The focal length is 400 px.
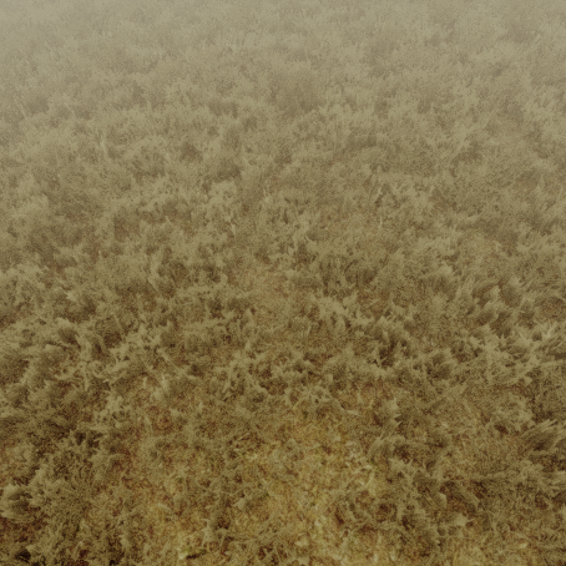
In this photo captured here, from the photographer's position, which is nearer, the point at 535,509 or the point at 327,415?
the point at 535,509

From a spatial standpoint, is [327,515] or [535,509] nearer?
[535,509]

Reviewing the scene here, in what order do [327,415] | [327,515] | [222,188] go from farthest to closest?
[222,188]
[327,415]
[327,515]

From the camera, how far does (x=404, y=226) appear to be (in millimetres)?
5291

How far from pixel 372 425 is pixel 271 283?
1982 millimetres

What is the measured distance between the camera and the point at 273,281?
195 inches

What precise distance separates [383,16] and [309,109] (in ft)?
9.36

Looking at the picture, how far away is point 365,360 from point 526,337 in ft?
5.35

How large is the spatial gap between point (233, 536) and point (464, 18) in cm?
932

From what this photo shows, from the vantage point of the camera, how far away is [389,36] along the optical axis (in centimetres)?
739

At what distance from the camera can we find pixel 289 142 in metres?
6.28

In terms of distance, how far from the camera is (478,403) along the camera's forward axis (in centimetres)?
407

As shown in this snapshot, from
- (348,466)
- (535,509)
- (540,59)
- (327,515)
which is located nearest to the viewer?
(535,509)

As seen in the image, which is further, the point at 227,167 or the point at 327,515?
the point at 227,167

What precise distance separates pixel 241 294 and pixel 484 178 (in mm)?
3234

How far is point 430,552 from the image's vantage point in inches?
131

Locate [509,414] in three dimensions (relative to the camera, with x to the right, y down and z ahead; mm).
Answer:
(2046, 1217, 3853)

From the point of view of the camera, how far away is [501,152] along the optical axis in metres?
5.44

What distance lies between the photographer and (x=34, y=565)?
3.06 metres

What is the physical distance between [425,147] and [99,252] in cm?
486

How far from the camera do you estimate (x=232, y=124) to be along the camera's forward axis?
647 cm

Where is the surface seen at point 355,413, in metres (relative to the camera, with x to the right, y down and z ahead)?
(0.66, 1.21, 3.72)

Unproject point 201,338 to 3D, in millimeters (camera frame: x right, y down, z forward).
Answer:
(-874, 593, 4122)
